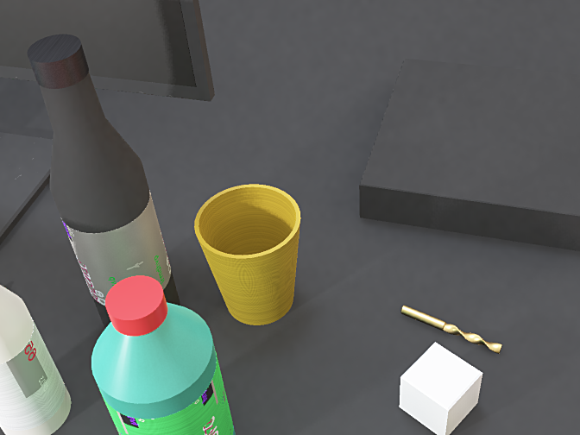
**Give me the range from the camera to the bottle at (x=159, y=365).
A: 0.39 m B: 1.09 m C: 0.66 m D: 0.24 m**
A

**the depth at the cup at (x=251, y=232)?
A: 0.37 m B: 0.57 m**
B

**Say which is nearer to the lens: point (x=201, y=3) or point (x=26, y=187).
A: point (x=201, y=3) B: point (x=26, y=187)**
B

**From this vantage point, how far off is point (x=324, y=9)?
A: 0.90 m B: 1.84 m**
A

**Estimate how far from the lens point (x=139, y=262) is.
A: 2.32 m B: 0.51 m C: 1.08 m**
B

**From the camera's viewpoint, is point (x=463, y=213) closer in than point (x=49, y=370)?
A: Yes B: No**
B

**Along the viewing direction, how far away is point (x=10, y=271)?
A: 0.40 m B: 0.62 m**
B

